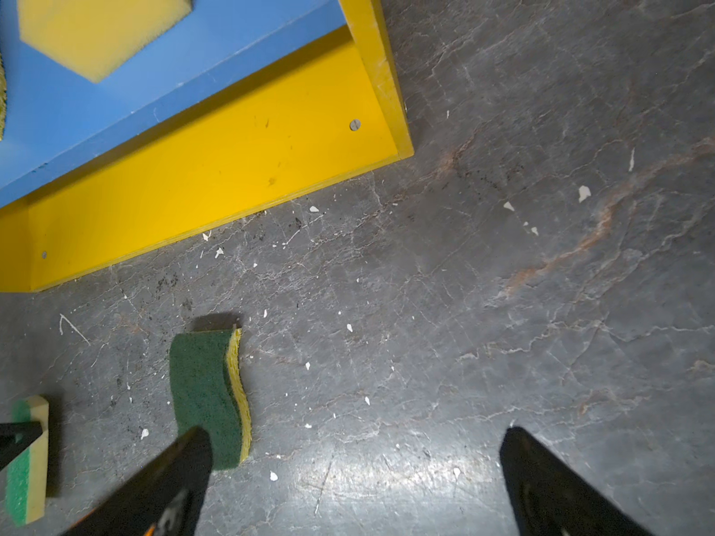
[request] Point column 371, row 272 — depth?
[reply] 10.0 in
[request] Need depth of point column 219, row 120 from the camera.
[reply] 11.9 in
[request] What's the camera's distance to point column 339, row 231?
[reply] 10.5 in
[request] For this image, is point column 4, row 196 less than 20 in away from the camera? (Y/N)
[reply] Y
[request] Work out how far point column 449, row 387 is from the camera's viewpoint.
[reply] 8.9 in
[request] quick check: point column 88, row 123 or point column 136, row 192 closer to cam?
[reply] point column 88, row 123
